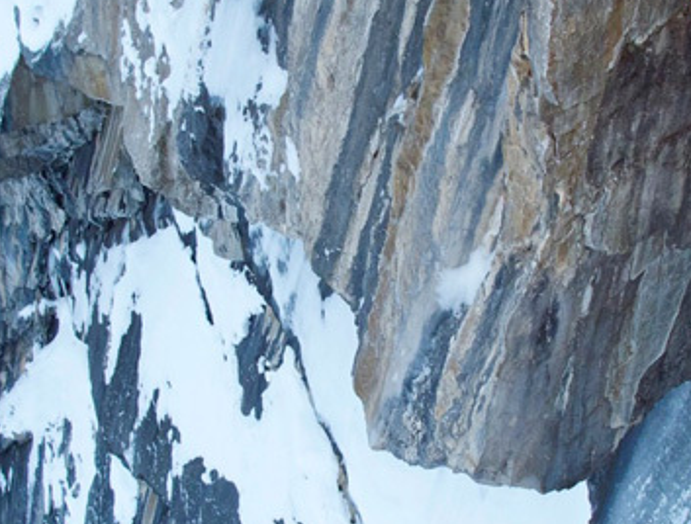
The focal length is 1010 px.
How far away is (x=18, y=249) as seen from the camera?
10.6m

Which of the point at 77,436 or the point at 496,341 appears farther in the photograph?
the point at 77,436

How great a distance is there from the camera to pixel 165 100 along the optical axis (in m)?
6.21

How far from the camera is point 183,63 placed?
5.98m

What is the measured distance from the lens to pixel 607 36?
11.1 ft

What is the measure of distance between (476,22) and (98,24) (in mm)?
3849

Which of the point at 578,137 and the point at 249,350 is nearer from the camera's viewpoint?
the point at 578,137

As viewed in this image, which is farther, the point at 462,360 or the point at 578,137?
the point at 462,360

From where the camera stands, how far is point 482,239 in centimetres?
401

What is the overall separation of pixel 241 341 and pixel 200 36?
2.55 metres

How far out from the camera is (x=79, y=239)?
10.0m

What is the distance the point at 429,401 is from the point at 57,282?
22.4 ft

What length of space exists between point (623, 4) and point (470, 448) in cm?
204

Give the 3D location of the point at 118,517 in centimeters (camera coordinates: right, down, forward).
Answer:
(-195, 221, 887)

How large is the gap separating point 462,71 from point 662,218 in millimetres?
998

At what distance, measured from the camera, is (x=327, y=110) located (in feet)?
16.0

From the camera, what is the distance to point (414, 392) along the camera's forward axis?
14.9 ft

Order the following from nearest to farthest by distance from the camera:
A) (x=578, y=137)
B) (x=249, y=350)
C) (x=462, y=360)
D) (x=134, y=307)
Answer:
(x=578, y=137), (x=462, y=360), (x=249, y=350), (x=134, y=307)

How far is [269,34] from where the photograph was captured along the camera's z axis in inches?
207

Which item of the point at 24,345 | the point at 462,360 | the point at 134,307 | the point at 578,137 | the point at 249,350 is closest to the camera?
the point at 578,137

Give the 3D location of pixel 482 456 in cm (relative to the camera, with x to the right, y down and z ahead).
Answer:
(61, 86, 442)

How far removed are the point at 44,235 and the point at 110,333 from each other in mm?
1531

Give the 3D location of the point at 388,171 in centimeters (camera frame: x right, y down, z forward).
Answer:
(20, -41, 452)
